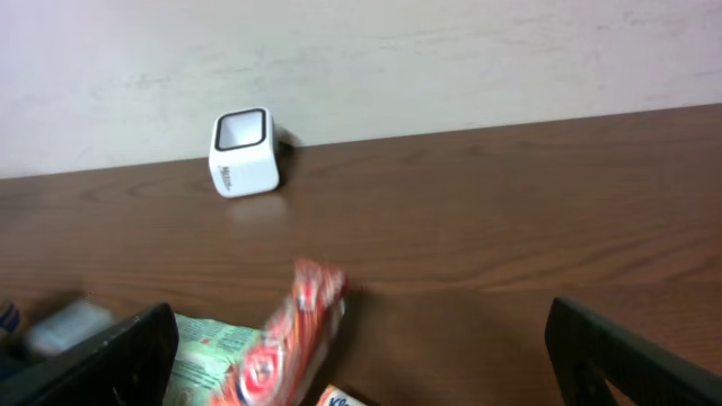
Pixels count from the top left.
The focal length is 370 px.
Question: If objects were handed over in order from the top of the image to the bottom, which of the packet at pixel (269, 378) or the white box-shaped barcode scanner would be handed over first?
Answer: the white box-shaped barcode scanner

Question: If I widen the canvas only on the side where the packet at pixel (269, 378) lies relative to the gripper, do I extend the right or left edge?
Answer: left

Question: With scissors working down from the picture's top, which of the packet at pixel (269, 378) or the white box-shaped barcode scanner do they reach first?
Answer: the white box-shaped barcode scanner

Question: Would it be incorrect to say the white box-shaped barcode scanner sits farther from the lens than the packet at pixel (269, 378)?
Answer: no

